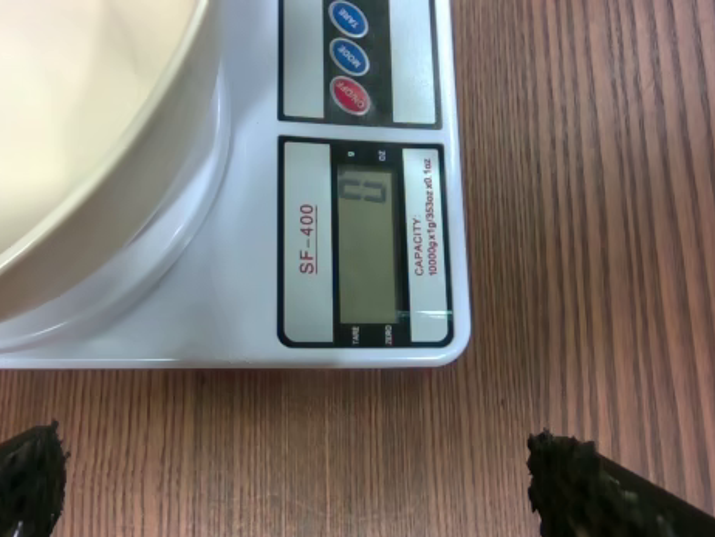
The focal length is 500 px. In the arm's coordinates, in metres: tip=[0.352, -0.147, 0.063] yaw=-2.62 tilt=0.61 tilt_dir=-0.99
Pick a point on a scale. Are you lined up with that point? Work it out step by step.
Scale: pixel (200, 316)
Going straight down, the gripper lands at: (314, 413)
Gap right in the image ≈ -0.034 m
Gap up in the image ≈ 0.031 m
Image right, in the arm's axes = (cos(yaw), sin(yaw)) = (cos(-2.62), sin(-2.62)) = (-0.867, -0.498)
Image up, in the arm's axes = (-sin(yaw), cos(yaw)) = (0.498, -0.867)
Move = gap right · image right + gap up · image up = -0.034 · (-0.867, -0.498) + 0.031 · (0.498, -0.867) = (0.045, -0.010) m
Goal = tip + move = (0.352, -0.147) + (0.045, -0.010) = (0.397, -0.157) m
Distance to move = √(0.045² + (-0.010)²) = 0.046 m
Lined up (within 0.02 m)? 0.046 ≥ 0.02, so no
